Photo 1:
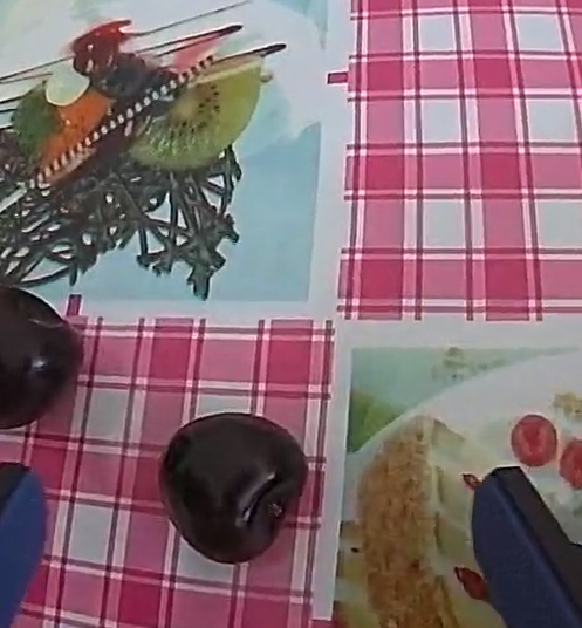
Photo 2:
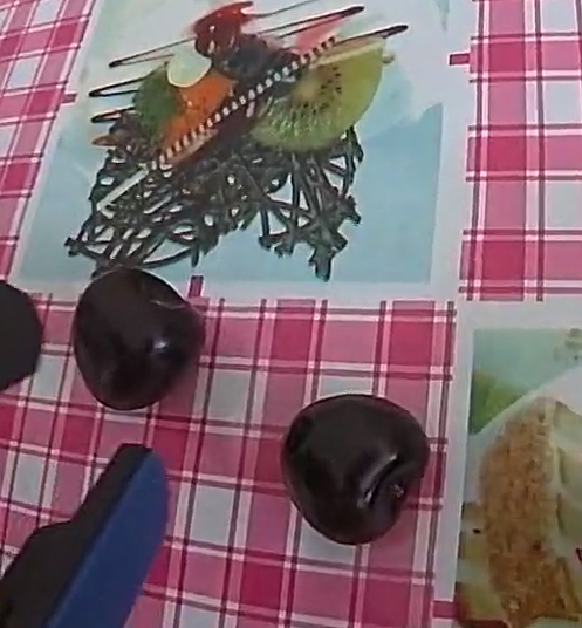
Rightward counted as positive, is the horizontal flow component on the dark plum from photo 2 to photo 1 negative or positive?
negative
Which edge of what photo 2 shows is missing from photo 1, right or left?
left
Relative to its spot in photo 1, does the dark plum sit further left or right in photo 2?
right
